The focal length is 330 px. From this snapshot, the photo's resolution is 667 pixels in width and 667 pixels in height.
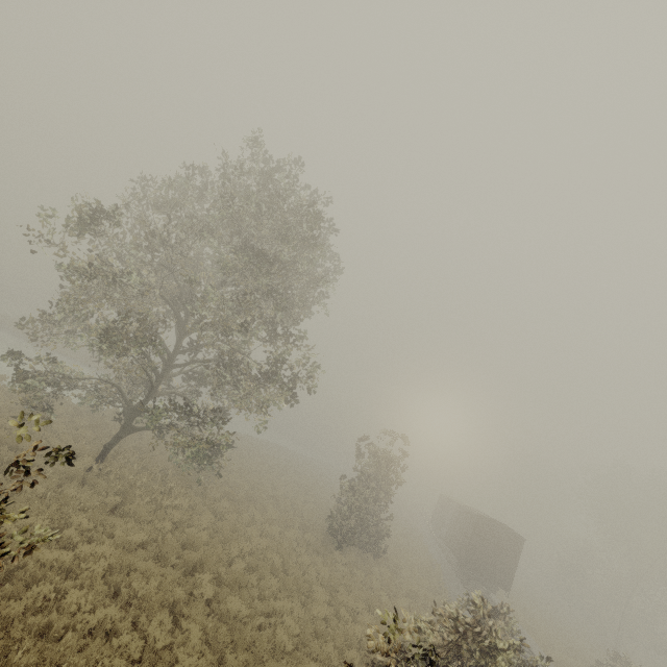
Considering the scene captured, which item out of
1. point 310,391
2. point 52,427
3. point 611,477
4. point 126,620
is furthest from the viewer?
point 611,477

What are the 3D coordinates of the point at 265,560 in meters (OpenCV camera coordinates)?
(-2.70, 8.97, 13.20)

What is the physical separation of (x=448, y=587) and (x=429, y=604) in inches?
243

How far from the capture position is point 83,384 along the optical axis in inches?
561

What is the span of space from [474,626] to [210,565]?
7.70 m

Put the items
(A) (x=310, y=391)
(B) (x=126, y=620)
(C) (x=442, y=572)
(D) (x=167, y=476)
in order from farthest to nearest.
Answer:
(C) (x=442, y=572) → (D) (x=167, y=476) → (A) (x=310, y=391) → (B) (x=126, y=620)

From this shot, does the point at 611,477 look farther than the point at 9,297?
No

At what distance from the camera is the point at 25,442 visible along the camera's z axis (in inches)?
476

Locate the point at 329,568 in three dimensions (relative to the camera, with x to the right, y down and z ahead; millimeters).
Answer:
(-165, 10647, 15109)

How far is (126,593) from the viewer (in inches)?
322

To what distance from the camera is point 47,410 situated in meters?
12.2

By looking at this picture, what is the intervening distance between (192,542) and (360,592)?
757 cm

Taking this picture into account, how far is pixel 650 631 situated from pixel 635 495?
12.0m

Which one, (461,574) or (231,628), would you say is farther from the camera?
(461,574)

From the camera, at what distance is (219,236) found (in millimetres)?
11930

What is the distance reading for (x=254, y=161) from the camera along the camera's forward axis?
556 inches

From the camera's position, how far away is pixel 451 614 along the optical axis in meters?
7.77

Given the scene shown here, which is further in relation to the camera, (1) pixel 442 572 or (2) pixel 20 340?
(2) pixel 20 340
